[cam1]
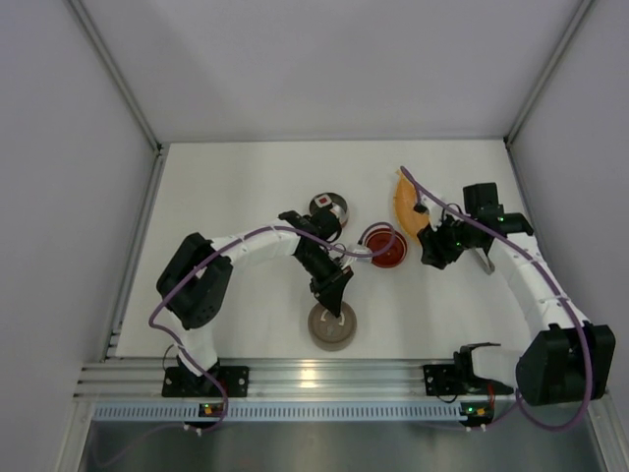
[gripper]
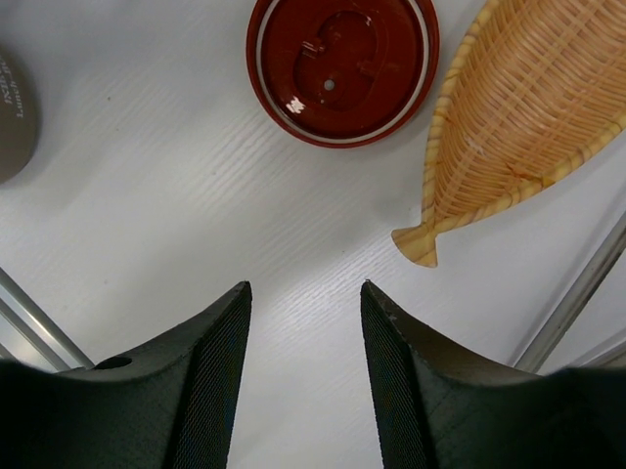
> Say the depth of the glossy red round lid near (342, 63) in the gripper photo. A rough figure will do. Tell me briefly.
It's 24 centimetres away.
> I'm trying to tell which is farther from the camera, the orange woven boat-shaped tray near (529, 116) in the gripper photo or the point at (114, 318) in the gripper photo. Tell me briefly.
The point at (114, 318) in the gripper photo is the farther one.
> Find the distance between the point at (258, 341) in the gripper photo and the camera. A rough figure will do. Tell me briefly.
The depth is 29 centimetres.
